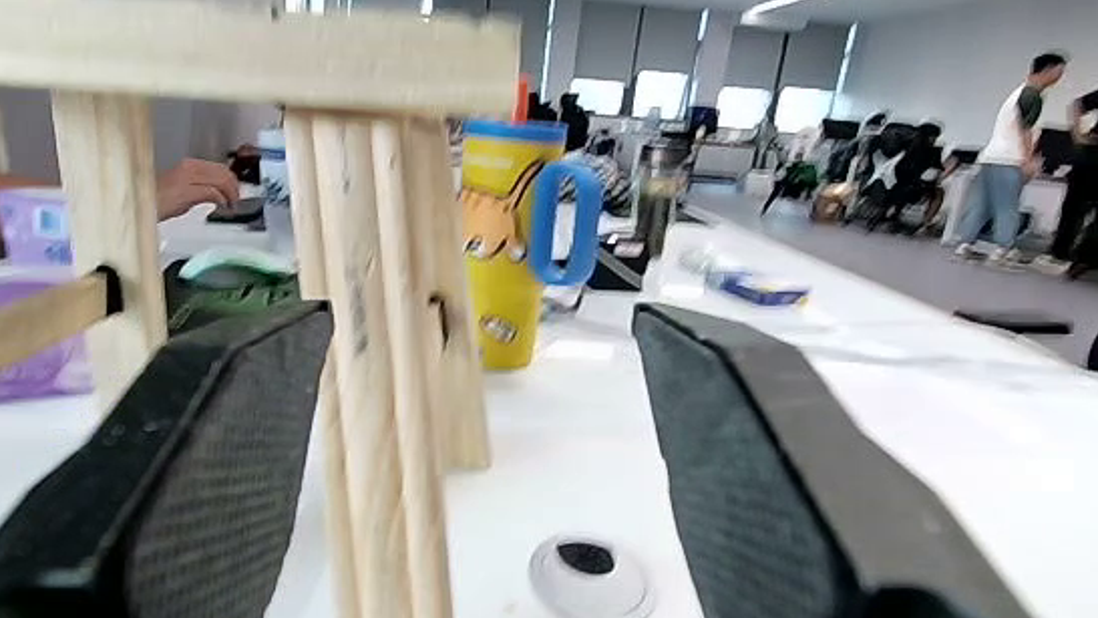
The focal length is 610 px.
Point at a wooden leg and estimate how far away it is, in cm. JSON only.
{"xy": [125, 242], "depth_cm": 26.8}
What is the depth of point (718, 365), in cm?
6.9
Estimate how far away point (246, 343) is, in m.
0.073
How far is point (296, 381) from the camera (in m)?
0.087
